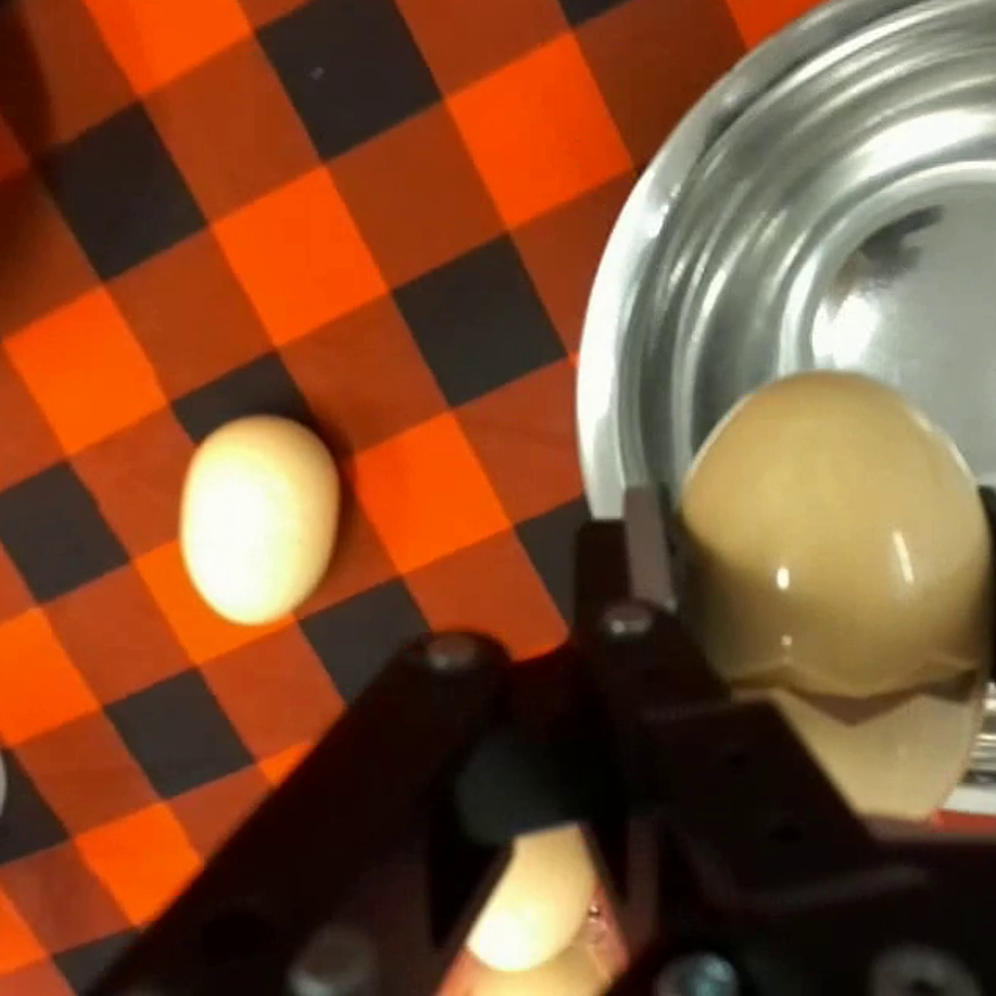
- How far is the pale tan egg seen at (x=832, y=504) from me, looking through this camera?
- Approximately 14.9 centimetres
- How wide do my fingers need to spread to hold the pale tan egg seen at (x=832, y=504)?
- Approximately 4.0 centimetres
